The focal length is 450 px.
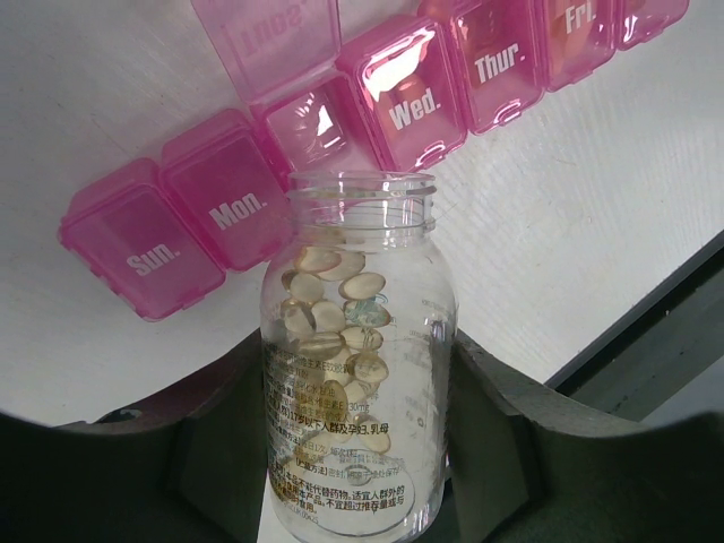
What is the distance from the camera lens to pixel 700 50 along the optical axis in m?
0.18

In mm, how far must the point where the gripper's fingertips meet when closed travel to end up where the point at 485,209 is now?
80

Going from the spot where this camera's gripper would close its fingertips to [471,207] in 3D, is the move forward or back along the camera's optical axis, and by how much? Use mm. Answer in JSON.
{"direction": "forward", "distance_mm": 34}

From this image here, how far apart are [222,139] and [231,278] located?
6.0cm

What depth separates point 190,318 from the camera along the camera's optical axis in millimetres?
162

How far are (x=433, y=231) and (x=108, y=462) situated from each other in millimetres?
152

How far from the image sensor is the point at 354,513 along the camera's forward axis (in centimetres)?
10.5

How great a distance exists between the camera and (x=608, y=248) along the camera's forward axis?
0.24m

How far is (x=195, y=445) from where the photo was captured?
0.07m

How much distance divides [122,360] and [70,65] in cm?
9.9

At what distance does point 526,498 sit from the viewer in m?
0.07

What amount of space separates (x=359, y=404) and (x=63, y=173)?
101 millimetres

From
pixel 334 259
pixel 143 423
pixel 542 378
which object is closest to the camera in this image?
pixel 143 423

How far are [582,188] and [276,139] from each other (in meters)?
0.15

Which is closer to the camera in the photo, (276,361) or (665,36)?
(276,361)

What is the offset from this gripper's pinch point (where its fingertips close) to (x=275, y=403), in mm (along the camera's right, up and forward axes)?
(-20, -14, -40)

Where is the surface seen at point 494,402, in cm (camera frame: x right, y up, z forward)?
(2.4, -2.3, 8.2)

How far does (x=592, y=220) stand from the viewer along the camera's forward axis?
0.716ft

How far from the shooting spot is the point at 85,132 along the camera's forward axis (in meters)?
0.12

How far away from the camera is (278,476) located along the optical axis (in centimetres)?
11.2

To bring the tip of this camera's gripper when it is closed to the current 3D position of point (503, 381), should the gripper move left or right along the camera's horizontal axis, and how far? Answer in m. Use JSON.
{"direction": "right", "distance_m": 0.031}

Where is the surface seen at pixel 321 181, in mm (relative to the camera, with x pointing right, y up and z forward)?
(-10, 22, 100)

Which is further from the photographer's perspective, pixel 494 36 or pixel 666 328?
pixel 666 328

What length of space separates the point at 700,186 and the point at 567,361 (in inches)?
4.95

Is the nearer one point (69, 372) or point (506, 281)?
point (69, 372)

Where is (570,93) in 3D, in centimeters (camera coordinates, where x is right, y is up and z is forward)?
(8.0, 7.2, 17.0)

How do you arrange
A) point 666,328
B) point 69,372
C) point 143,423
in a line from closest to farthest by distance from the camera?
point 143,423, point 69,372, point 666,328
